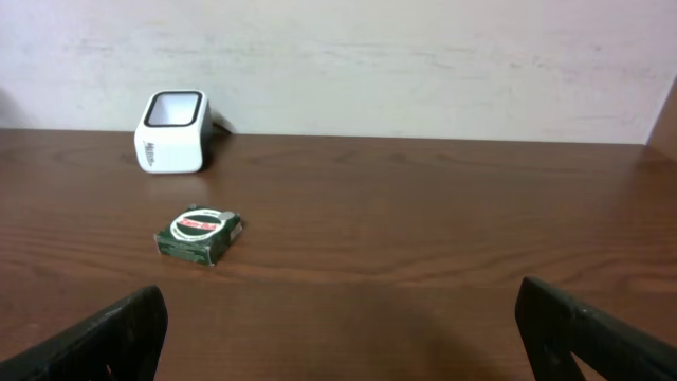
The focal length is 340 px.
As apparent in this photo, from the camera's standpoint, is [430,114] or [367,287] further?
[430,114]

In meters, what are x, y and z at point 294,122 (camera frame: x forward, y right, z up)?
(0.604, -0.072, 0.117)

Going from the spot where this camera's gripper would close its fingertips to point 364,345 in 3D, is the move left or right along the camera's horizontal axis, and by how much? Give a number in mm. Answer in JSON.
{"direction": "right", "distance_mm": 22}

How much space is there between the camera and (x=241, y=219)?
0.401 m

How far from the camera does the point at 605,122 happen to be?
1.942 feet

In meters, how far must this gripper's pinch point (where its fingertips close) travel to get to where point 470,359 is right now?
0.209

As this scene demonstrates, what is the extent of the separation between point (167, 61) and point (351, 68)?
0.299 m

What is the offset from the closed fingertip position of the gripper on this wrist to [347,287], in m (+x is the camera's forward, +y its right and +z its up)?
(0.218, 0.011, -0.055)

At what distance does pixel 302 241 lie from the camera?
367 mm

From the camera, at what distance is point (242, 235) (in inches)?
14.74

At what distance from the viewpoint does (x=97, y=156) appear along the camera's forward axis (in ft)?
1.755

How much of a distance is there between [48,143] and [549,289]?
0.730 m

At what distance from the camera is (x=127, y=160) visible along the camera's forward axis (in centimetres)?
52.2

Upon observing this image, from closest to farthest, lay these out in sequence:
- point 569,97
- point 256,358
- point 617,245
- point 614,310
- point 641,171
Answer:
point 256,358 → point 614,310 → point 617,245 → point 641,171 → point 569,97

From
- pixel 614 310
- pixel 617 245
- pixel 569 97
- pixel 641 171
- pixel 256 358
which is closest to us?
pixel 256 358

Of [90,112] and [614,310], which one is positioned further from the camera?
[90,112]

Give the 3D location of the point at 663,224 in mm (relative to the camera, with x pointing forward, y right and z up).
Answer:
(403, 389, -42)

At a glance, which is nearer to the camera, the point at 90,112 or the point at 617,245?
the point at 617,245

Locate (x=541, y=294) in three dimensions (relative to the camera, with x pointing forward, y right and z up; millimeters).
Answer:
(87, 52, -27)

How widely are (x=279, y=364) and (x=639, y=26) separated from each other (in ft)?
2.225

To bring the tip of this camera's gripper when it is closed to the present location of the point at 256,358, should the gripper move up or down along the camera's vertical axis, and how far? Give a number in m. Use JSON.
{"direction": "down", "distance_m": 0.090}

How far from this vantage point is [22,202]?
0.420m

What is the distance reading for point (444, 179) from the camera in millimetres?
487

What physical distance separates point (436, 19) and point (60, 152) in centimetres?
62.2

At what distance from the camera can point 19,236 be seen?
0.365 m

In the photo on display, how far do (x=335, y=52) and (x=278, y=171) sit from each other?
21.3 centimetres

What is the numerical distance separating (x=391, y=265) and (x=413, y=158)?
0.251 meters
